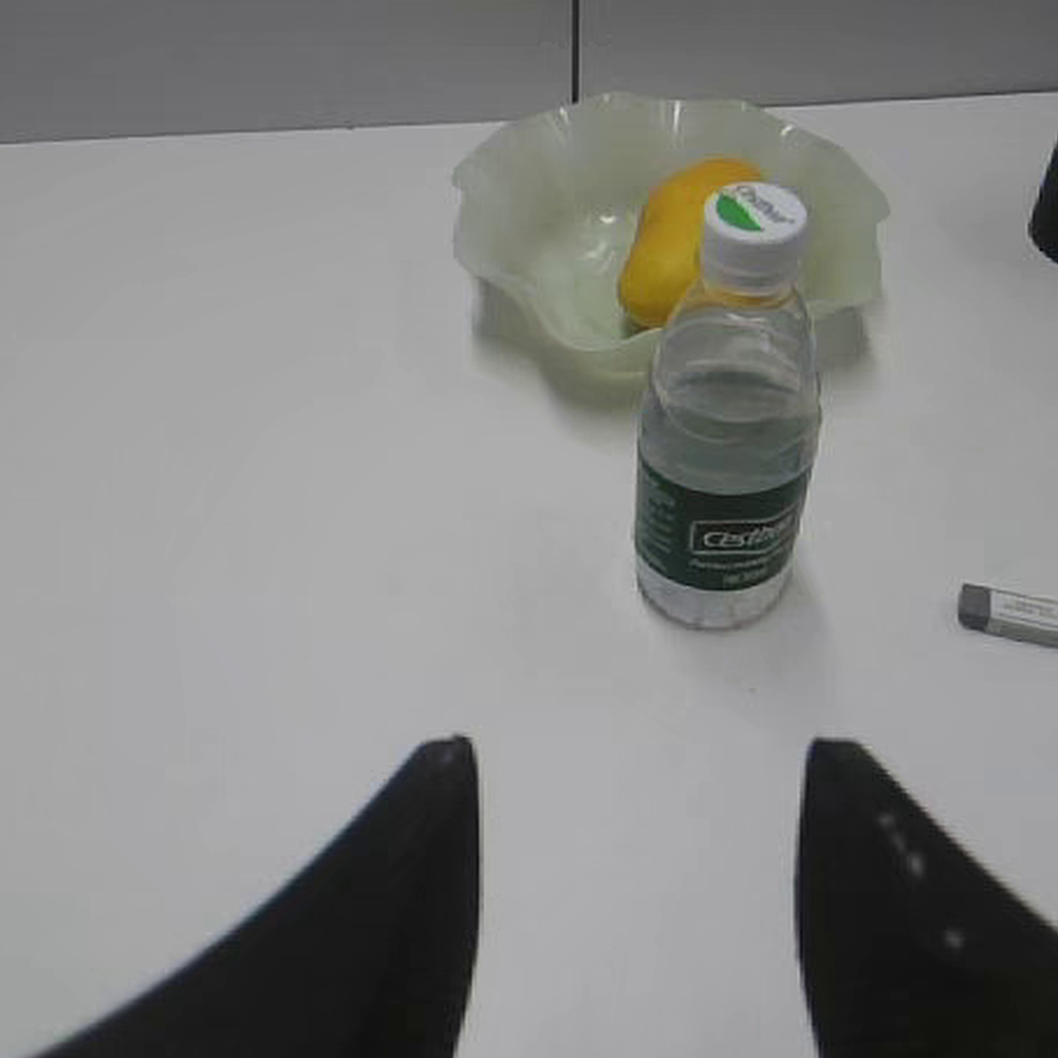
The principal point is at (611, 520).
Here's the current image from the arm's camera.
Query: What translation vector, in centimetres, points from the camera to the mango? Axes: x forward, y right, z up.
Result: (52.7, 2.3, 11.4)
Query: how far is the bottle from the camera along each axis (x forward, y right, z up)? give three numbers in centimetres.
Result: (36.8, 3.8, 2.7)
